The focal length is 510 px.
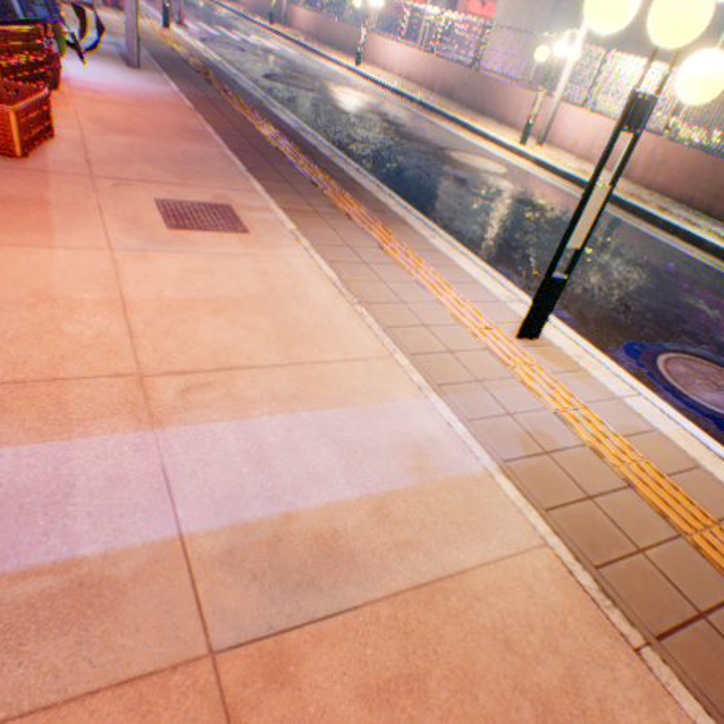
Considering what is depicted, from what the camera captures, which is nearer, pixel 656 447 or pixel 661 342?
pixel 656 447

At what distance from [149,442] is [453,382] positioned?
184 cm

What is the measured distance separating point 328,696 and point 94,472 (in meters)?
1.27

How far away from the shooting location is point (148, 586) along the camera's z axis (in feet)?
5.48

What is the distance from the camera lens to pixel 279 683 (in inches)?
58.8

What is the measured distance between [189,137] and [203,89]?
346 centimetres

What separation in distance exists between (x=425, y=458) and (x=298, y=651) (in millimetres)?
1193

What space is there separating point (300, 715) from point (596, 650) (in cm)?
116

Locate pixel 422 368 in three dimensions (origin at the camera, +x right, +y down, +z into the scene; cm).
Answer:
(39, 6, 328)

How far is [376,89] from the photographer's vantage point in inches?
705

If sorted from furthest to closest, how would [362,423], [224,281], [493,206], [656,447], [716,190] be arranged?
1. [716,190]
2. [493,206]
3. [224,281]
4. [656,447]
5. [362,423]

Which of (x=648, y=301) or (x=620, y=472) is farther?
(x=648, y=301)

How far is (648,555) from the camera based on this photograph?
91.2 inches

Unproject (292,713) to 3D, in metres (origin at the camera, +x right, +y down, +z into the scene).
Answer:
(-0.21, 1.07, 1.43)

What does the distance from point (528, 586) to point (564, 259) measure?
570 cm

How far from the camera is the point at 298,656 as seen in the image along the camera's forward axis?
158 centimetres

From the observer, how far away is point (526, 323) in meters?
3.89

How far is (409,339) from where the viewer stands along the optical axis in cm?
357

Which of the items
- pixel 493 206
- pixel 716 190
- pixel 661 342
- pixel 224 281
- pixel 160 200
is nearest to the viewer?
pixel 224 281

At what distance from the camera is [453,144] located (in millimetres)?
12395

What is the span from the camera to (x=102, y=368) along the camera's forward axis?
8.48 feet

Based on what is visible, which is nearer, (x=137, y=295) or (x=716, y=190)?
(x=137, y=295)

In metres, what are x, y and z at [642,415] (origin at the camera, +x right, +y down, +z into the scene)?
(1.92, 0.38, 3.42)
